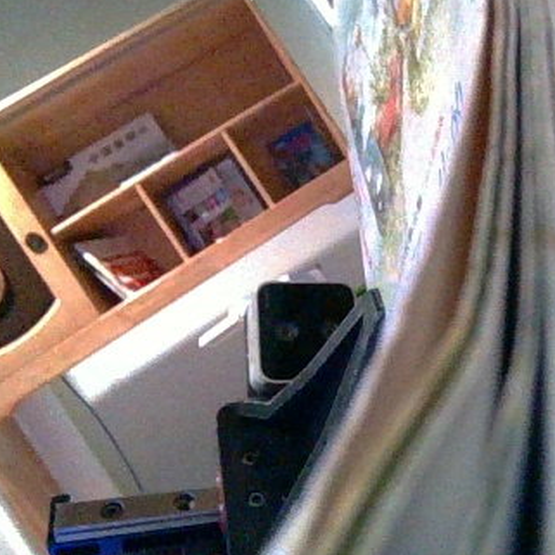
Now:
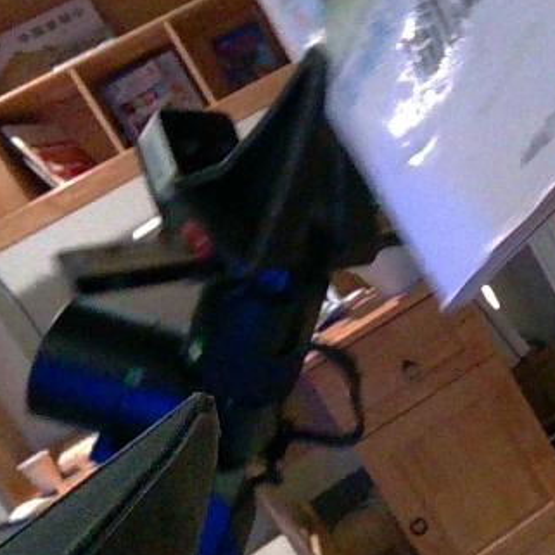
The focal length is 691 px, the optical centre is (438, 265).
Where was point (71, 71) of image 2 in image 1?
[137, 187]
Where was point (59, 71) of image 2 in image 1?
[126, 188]
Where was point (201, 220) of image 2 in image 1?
[246, 444]
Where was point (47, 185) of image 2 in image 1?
[117, 297]
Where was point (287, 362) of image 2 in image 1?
moved
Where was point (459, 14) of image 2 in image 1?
moved
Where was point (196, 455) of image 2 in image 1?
on the gripper
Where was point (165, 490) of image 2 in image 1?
on the gripper
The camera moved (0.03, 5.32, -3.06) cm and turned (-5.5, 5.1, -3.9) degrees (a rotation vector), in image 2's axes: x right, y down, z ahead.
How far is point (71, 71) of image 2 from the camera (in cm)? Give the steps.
Match in image 1: (137, 187)
Lens distortion: small
With the camera's turn undone = (137, 187) rotated by (5.5, -5.1, 3.9) degrees = (63, 90)
Disparity in y = 90 - 71 = 19 px
Pixels from centre = 90 - 265 = -175 px
Depth = (focal length * move down - pixels from centre * move ahead) / disparity = (691 * 5.32 - (-175) * (-3.06)) / 19 = (3676.12 - 535.5) / 19 = 3140.62 / 19 = 165.3 cm
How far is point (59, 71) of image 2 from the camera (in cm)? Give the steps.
Match in image 1: (126, 188)
Lens distortion: small
With the camera's turn undone = (126, 188) rotated by (5.5, -5.1, 3.9) degrees = (51, 90)
Disparity in y = 90 - 71 = 19 px
Pixels from centre = 90 - 265 = -175 px
Depth = (focal length * move down - pixels from centre * move ahead) / disparity = (691 * 5.32 - (-175) * (-3.06)) / 19 = (3676.12 - 535.5) / 19 = 3140.62 / 19 = 165.3 cm
